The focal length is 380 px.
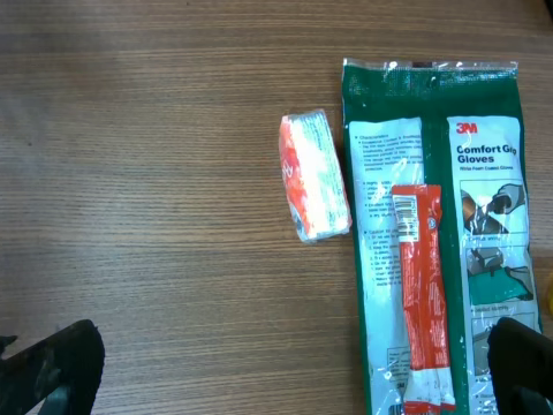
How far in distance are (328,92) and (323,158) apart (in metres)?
0.082

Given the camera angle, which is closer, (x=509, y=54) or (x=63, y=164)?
(x=63, y=164)

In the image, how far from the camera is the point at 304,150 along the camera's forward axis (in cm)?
21.2

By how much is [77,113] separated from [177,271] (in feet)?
0.415

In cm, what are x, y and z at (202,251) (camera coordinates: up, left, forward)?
(-3.0, 4.9, 25.5)

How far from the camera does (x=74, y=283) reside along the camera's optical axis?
0.817 ft

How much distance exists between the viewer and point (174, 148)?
0.855ft

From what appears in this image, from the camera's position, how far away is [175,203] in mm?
257

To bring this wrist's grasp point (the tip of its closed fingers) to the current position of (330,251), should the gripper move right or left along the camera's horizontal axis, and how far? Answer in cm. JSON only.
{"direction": "right", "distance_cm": 3.3}

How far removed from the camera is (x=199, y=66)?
26.7 centimetres

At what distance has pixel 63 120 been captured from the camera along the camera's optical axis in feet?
0.848

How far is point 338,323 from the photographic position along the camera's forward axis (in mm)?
255

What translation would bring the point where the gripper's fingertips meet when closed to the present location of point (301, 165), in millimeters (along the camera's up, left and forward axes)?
(58, -9, 116)

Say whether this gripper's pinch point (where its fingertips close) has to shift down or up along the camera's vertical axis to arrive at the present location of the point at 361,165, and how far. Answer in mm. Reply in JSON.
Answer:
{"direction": "up", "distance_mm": 63}

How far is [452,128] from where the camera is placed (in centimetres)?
25.7

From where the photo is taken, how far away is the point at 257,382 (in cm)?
24.9

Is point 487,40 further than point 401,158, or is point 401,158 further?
point 487,40

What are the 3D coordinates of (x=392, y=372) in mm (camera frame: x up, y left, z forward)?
(-108, -75, 238)

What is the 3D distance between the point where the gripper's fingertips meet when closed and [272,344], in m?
0.167

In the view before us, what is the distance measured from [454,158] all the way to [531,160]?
0.074 meters

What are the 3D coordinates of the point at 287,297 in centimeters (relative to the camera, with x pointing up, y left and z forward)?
(-6.2, -0.8, 25.5)

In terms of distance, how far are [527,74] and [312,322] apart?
25.3cm

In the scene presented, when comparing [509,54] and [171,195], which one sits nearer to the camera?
[171,195]

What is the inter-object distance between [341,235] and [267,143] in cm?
8.3

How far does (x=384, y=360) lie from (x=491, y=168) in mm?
151
